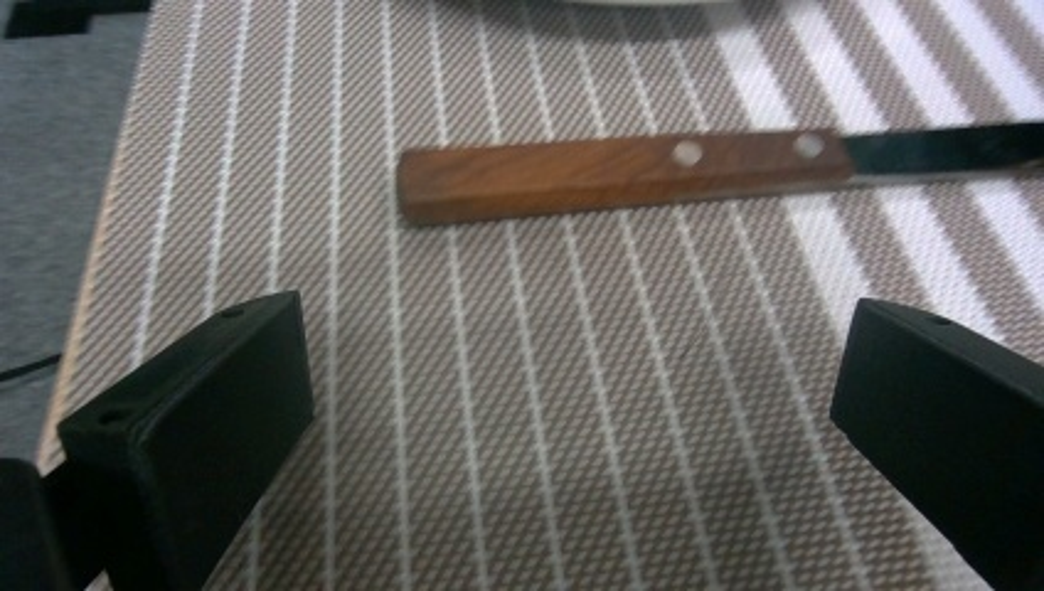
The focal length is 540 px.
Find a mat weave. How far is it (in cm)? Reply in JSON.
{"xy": [574, 437], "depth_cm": 9.9}
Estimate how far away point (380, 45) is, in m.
0.141
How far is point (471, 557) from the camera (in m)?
0.090
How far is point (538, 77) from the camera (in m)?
0.137
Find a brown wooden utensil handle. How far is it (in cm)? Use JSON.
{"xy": [542, 178], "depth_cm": 10.9}
